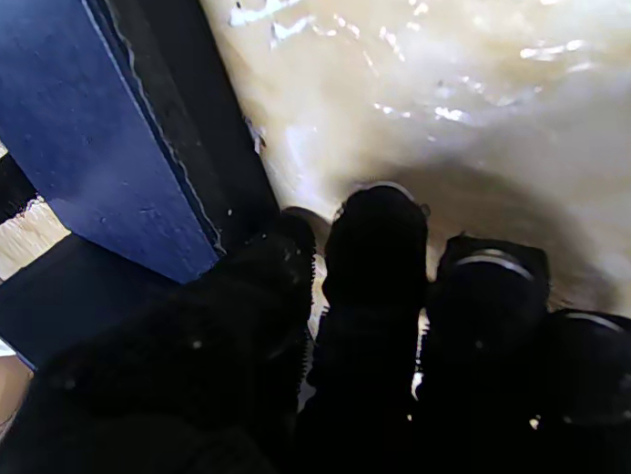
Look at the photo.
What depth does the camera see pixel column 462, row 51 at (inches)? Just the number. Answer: 3.5
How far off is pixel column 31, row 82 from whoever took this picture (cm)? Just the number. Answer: 15.5
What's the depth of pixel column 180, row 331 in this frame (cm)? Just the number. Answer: 7.1
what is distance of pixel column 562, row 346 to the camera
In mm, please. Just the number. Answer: 80
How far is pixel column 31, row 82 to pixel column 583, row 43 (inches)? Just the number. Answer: 5.9
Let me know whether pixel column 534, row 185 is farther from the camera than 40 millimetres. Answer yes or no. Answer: yes
